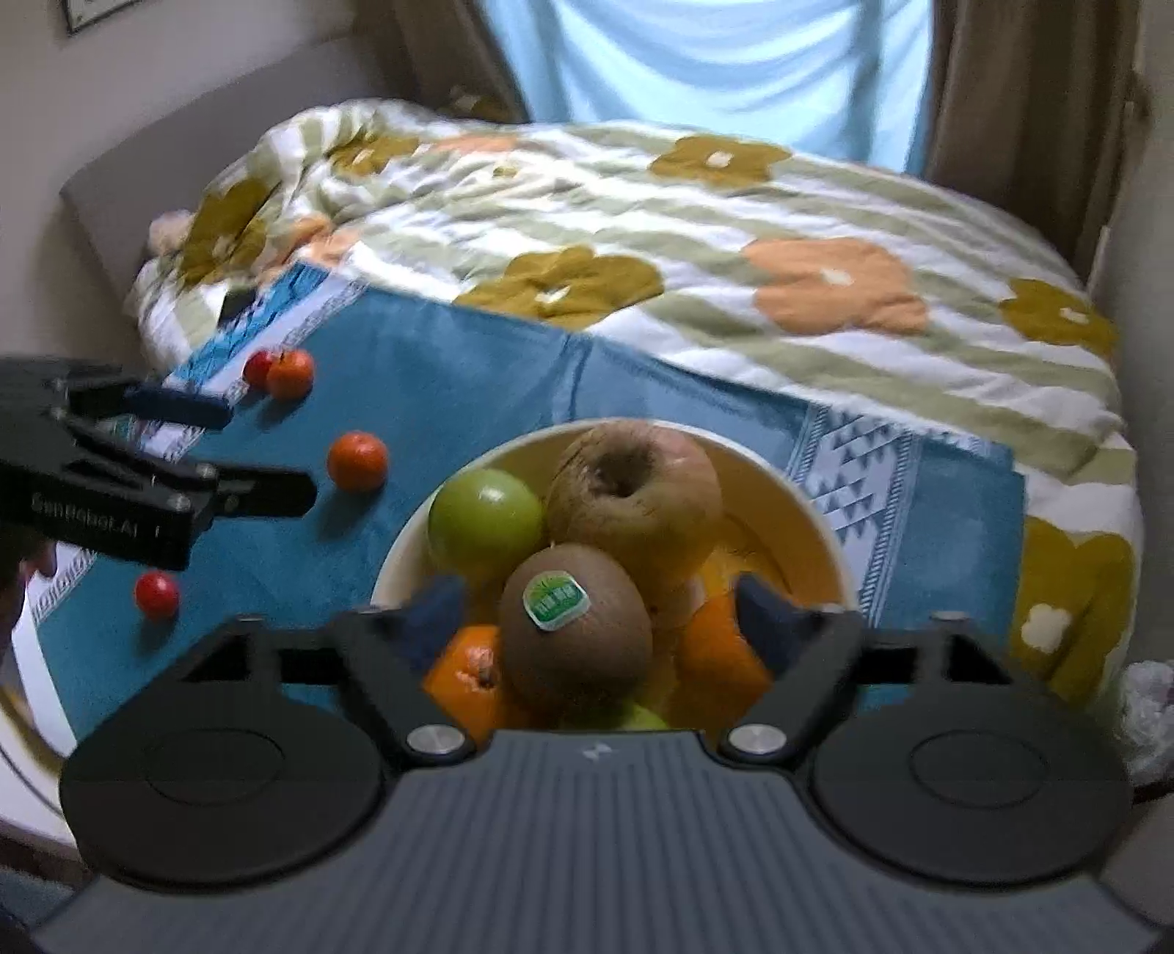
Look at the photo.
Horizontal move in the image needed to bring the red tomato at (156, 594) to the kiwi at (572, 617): right.
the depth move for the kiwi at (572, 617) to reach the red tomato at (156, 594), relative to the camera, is farther
